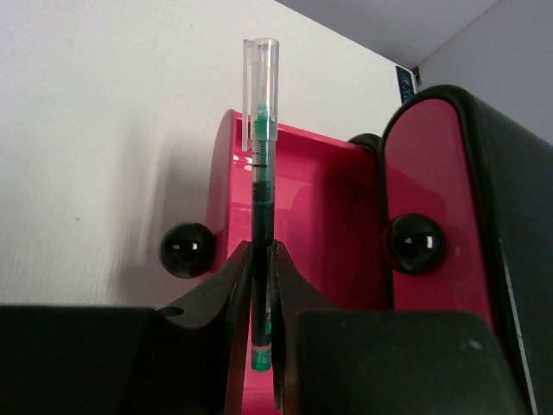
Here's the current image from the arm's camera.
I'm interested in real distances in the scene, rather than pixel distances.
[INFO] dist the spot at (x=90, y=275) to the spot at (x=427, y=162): 22.2 cm
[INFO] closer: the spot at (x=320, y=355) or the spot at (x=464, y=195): the spot at (x=320, y=355)
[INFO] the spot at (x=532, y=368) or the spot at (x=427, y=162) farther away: the spot at (x=427, y=162)
